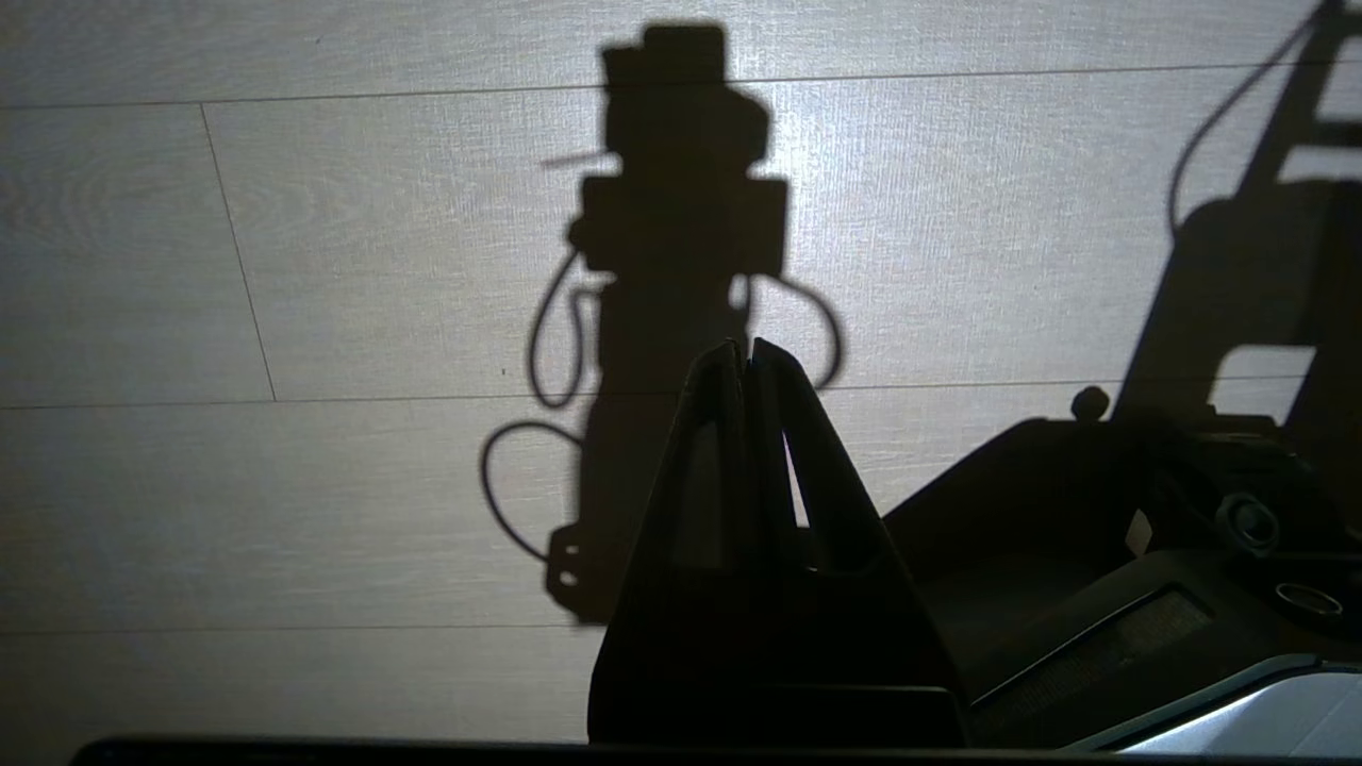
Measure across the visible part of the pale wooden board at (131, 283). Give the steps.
Real size ≈ 20.0 cm
Opposite edges: (127, 107), (135, 401)
Size in the image = √((135 − 127)² + (401 − 107)²) = 294 px
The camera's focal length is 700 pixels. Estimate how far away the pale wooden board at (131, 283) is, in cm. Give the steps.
Depth = focal length × real size / size in the image = 700 × 20.0 / 294 = 47.6 cm
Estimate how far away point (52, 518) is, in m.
0.531
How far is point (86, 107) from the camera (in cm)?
42.5
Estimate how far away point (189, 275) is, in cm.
45.9
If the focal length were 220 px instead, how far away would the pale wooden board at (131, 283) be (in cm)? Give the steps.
Depth = focal length × real size / size in the image = 220 × 20.0 / 294 = 15.0 cm
